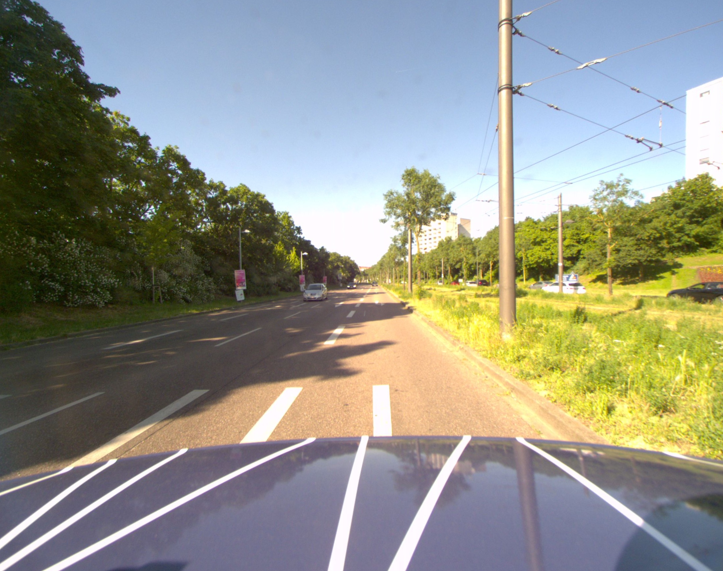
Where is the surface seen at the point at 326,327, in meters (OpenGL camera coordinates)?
(-1.33, -1.60, -11.40)

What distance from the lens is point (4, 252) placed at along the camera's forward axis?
1261 cm

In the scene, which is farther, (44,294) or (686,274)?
(686,274)

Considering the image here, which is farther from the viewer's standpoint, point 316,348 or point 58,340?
point 58,340

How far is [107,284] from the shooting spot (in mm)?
15610

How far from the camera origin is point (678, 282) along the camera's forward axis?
1233 inches

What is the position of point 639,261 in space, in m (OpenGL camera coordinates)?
(31.78, 2.71, -34.09)

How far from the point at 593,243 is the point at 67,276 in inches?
2218

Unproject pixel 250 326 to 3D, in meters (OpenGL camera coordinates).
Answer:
(-4.54, -1.69, -12.47)

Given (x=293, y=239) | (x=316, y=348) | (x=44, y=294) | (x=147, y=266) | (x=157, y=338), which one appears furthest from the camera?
(x=293, y=239)

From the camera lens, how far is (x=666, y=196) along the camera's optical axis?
119ft

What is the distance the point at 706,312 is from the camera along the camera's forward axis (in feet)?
39.1

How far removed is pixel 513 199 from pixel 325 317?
34.2 feet

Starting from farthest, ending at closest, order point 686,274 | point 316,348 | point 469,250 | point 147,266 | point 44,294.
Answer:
point 469,250 → point 686,274 → point 147,266 → point 44,294 → point 316,348

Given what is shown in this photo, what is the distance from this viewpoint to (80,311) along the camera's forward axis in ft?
48.3

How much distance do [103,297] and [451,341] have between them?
658 inches

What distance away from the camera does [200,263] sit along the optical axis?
27011mm

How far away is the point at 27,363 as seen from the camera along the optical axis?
747 centimetres

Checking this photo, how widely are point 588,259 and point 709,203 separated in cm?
1283

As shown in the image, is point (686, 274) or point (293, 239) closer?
point (686, 274)

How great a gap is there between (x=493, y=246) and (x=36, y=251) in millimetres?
38975

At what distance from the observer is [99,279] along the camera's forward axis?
15105 mm

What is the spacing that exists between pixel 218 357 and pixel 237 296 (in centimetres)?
1887
